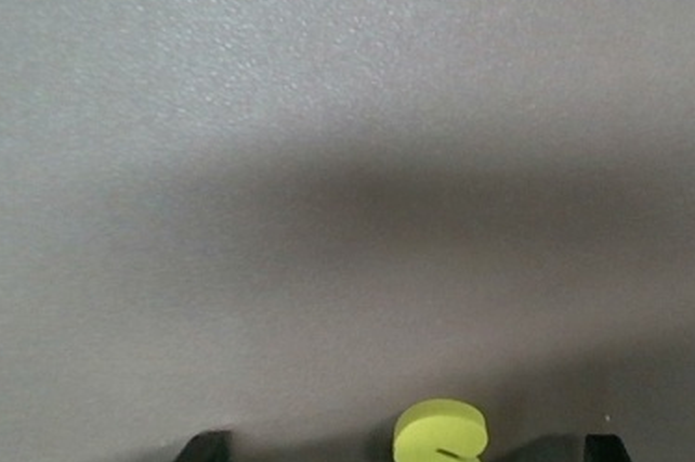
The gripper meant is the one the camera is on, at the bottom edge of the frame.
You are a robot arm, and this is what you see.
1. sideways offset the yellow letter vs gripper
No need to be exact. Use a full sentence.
Centering the tool tip on the yellow letter calls for a sideways translation of 8 mm right.
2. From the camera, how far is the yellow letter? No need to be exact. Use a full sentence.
From the lens, the yellow letter is about 146 mm away.
